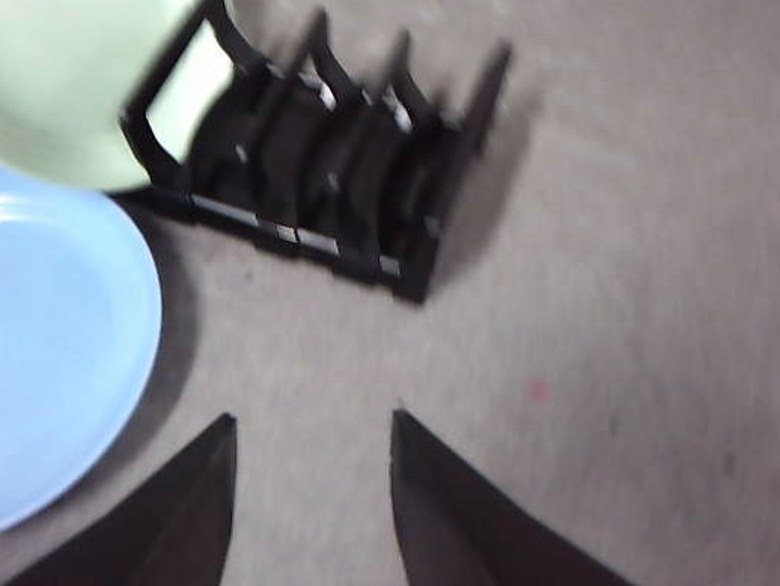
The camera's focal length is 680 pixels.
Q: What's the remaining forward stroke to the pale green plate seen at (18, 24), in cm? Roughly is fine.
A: 26cm ahead.
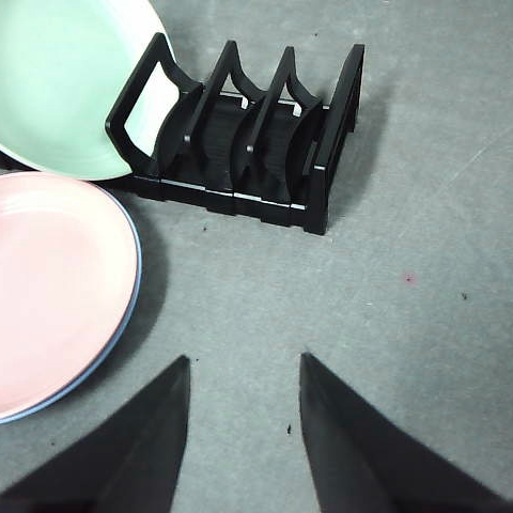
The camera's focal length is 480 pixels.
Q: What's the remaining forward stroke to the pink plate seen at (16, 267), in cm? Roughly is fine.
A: 25cm ahead.
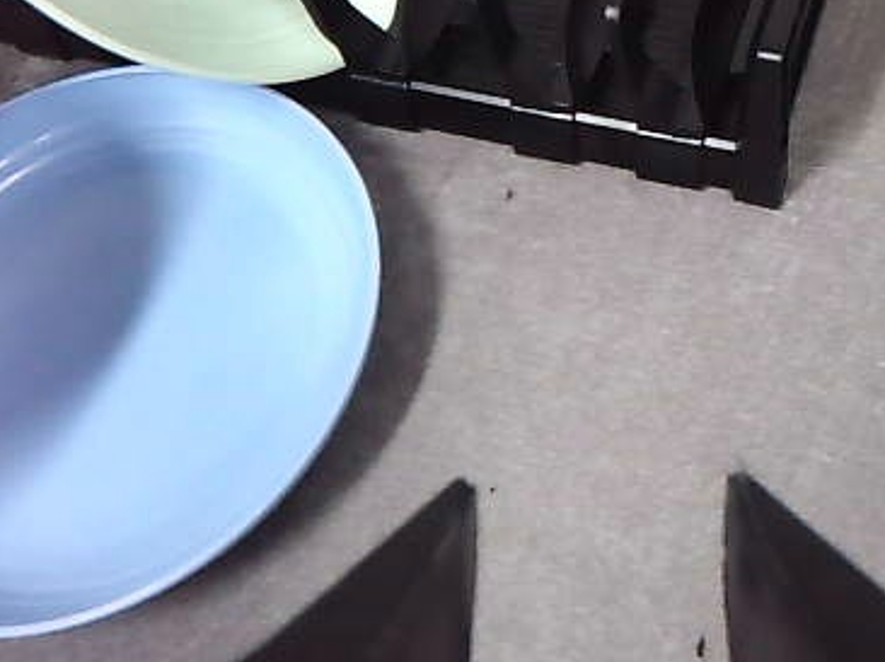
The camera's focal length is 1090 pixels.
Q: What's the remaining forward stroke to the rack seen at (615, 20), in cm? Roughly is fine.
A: 22cm ahead.
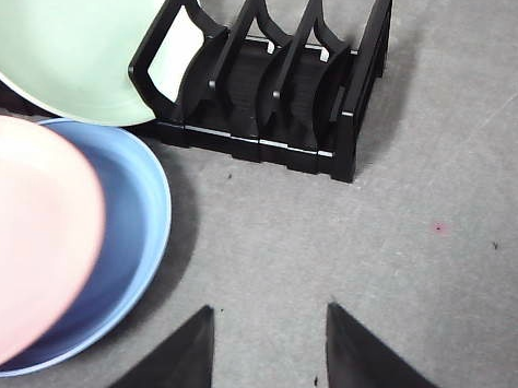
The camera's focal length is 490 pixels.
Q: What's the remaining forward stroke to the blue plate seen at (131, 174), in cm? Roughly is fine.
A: 26cm ahead.
